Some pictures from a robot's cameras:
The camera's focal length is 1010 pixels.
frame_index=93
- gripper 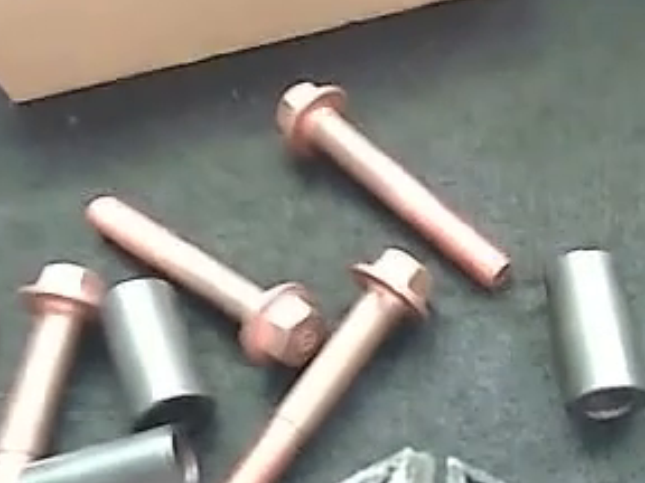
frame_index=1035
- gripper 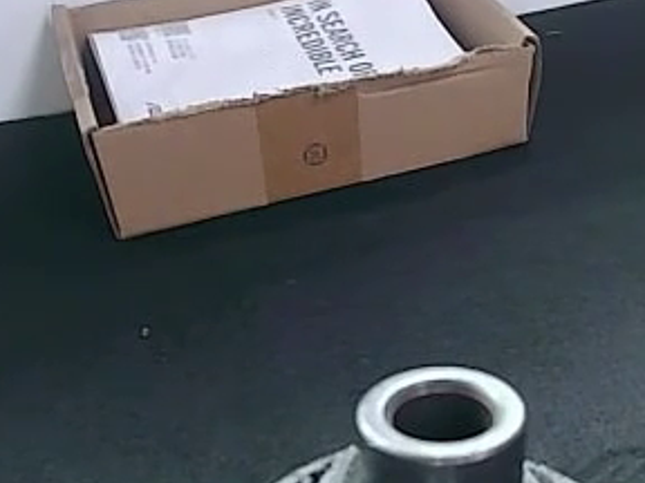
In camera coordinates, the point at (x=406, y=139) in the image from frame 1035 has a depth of 45 cm.
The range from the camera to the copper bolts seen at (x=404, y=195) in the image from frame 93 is 26 cm.
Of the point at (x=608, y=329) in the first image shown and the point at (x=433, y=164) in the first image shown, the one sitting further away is the point at (x=433, y=164) in the first image shown.
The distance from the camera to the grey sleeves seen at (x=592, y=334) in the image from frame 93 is 22 cm.
